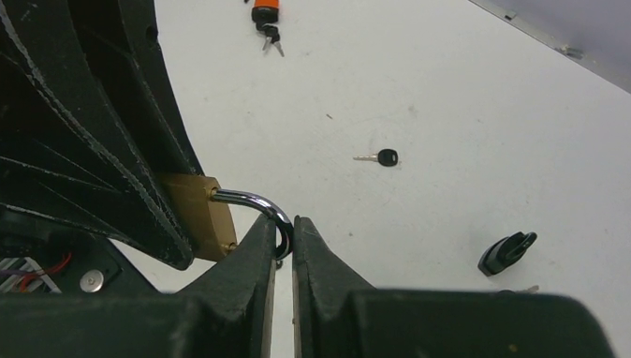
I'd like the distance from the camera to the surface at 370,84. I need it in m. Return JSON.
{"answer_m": 0.650}
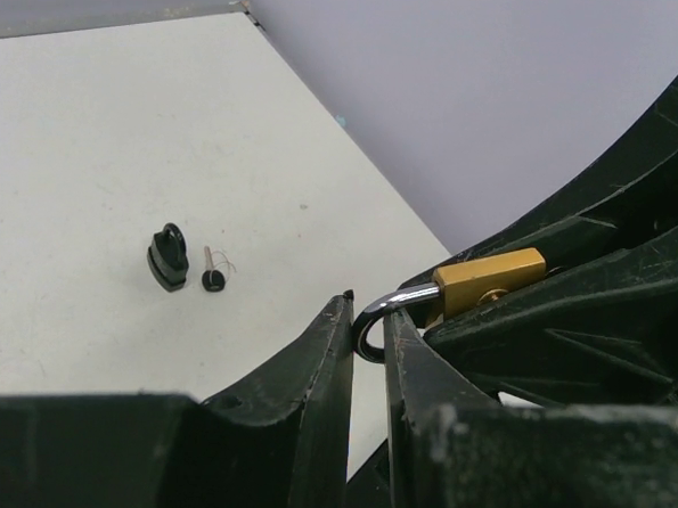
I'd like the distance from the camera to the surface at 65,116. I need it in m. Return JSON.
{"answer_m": 0.647}
